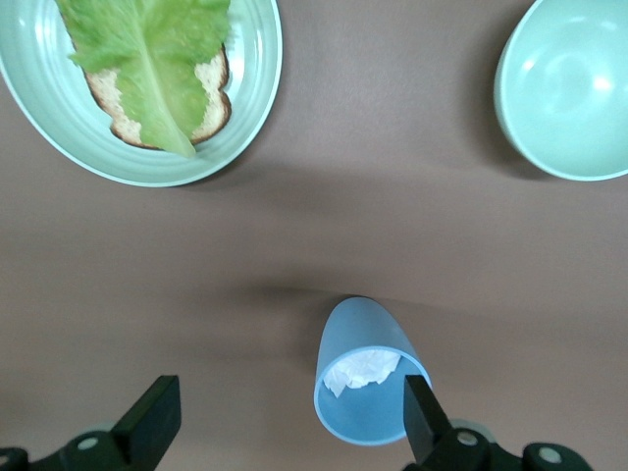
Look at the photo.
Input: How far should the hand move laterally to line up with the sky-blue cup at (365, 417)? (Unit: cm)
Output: Right 4.7 centimeters.
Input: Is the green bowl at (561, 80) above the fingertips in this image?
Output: Yes.
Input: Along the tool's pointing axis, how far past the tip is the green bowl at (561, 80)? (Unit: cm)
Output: 13.9 centimeters.
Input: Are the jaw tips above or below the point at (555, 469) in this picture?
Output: Above.
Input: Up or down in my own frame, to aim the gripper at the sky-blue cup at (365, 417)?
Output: Down.
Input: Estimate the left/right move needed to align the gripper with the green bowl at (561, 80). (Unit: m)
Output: Right 0.197 meters.
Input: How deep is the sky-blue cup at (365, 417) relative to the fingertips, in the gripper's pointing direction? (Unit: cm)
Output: 11.8 centimeters.
